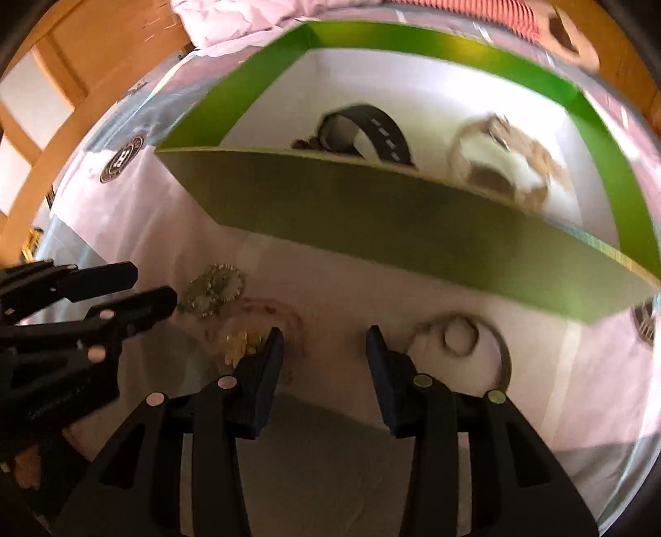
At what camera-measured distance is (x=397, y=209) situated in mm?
85

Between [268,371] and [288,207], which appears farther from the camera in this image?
[288,207]

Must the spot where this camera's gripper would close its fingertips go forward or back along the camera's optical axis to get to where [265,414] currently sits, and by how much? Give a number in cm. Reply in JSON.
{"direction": "back", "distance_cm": 5.4}

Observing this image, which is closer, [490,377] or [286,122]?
[490,377]

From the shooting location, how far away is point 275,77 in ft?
0.527

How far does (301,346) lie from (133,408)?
0.133 metres

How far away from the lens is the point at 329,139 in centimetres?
15.1

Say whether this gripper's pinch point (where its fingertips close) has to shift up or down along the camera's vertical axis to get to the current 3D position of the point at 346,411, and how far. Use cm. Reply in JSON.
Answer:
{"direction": "down", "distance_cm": 3.2}

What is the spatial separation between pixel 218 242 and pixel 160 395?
0.359 ft

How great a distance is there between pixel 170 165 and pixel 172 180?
0.106 metres

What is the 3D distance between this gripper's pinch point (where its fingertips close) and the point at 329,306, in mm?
18

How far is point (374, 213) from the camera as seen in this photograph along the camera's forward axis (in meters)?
0.093

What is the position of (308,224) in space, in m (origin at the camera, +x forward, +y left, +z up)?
(0.120, 0.008, 0.022)

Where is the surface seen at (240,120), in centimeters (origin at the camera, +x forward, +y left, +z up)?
(14.8, 6.0, 10.3)

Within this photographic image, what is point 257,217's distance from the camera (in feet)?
0.433

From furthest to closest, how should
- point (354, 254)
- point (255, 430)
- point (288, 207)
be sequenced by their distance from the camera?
point (354, 254)
point (288, 207)
point (255, 430)

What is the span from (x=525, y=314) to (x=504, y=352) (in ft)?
0.088

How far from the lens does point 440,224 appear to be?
84 mm

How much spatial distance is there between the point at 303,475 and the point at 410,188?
13.7cm

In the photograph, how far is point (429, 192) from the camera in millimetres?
71

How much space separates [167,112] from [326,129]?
0.280 meters

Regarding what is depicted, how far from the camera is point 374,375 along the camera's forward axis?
9.6cm

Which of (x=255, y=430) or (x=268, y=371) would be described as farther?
(x=268, y=371)

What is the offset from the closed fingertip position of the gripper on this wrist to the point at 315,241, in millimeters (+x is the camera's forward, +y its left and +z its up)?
(8, 7, 52)

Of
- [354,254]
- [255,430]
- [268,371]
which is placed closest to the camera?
[255,430]

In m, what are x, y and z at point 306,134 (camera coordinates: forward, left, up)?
(0.182, 0.016, 0.108)

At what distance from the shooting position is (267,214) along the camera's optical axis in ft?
0.408
